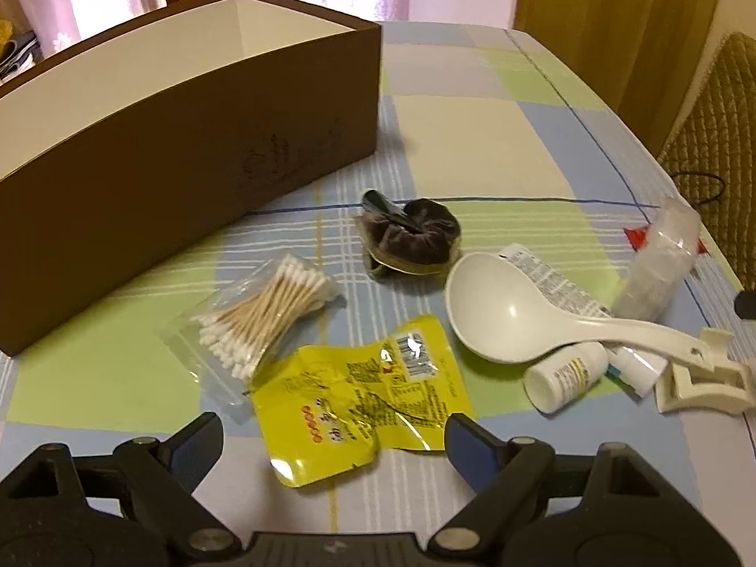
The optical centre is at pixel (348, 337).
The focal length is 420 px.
What is the position of the yellow packet in centimetres, measured from the camera along the axes x right, y down, z forward? Answer: (1.6, 4.3, 20.1)
What would the coordinates of the brown scrunchie be in the camera's reference frame (x right, y down, z forward), in centimetres? Answer: (4.5, -4.7, 23.9)
The camera defines the axes x right, y down, z forward. What's the position of the small white bottle relative to it in centimetres? Answer: (11.8, 3.1, 19.2)
Hey, could you tell me where the white ladle sits relative to the gripper camera? Give me x, y, z in centimetres, with the axes defined as x right, y down, z forward. Answer: (10.2, -0.1, 22.5)
